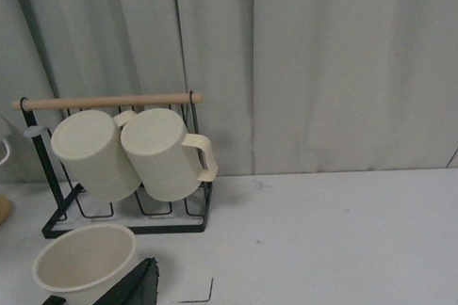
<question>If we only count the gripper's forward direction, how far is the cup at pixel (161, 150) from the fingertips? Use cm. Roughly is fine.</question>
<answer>About 30 centimetres.</answer>
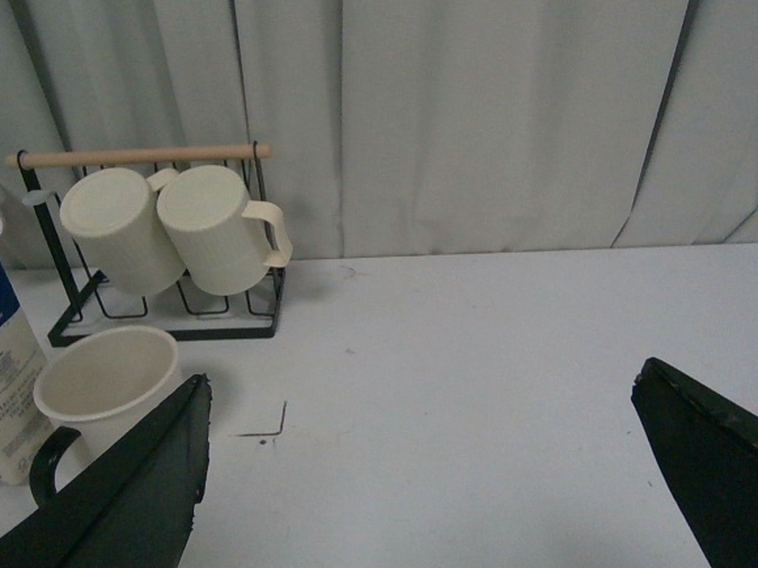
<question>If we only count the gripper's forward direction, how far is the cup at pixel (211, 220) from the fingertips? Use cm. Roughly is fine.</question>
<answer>About 30 centimetres.</answer>
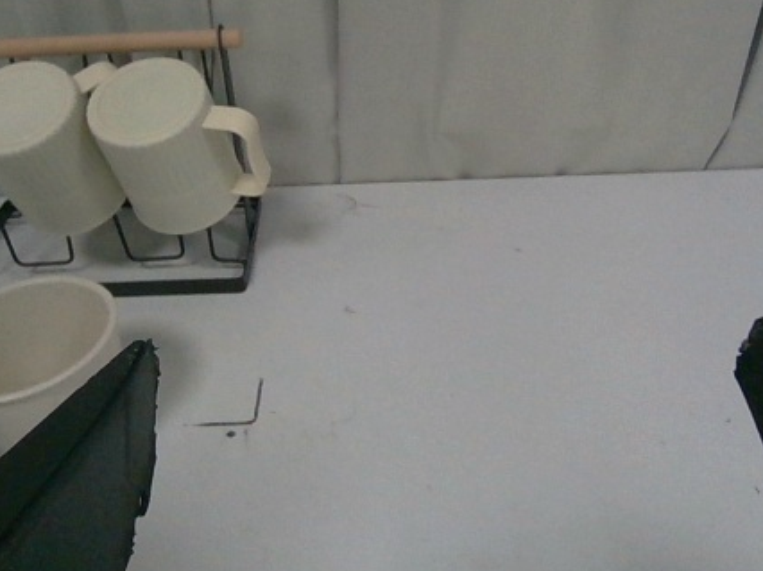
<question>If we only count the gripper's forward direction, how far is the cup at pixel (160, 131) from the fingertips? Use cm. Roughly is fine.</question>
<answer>About 30 centimetres.</answer>
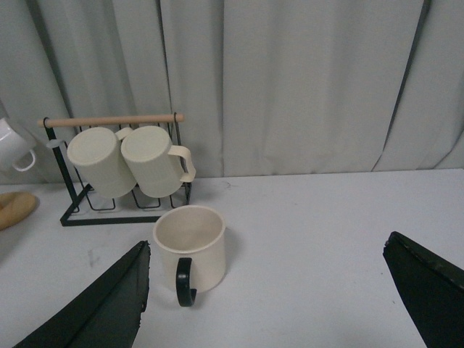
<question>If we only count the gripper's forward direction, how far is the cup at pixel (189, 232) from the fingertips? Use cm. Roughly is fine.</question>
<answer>About 26 centimetres.</answer>
